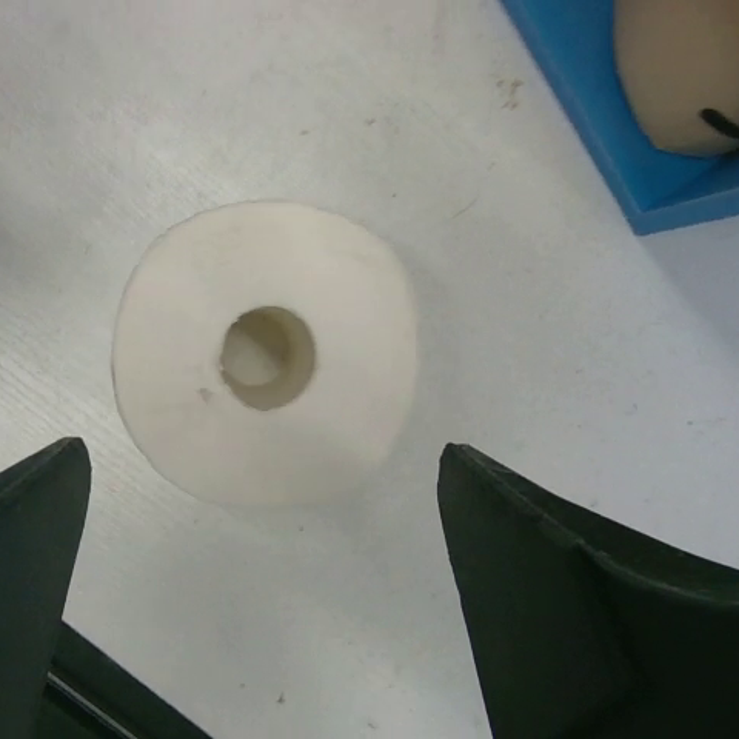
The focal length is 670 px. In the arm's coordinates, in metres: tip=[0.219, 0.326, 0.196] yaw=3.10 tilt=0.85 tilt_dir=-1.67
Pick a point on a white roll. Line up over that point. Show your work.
White roll: at (264, 339)
Going straight down, the gripper lands at: (248, 414)
Gap right in the picture ≈ 0.006 m
Gap up in the picture ≈ 0.026 m
Picture right, in the arm's axes = (cos(yaw), sin(yaw)) = (cos(3.10), sin(3.10)) = (-0.999, 0.042)
Picture up, in the arm's axes = (-sin(yaw), cos(yaw)) = (-0.042, -0.999)
Move = gap right · picture right + gap up · picture up = 0.006 · (-0.999, 0.042) + 0.026 · (-0.042, -0.999) = (-0.007, -0.026) m
Goal = tip + move = (0.219, 0.326) + (-0.007, -0.026) = (0.212, 0.300) m
Distance to move = √((-0.007)² + (-0.026)²) = 0.027 m
Lined up already (within 0.02 m)? 0.027 ≥ 0.02, so no
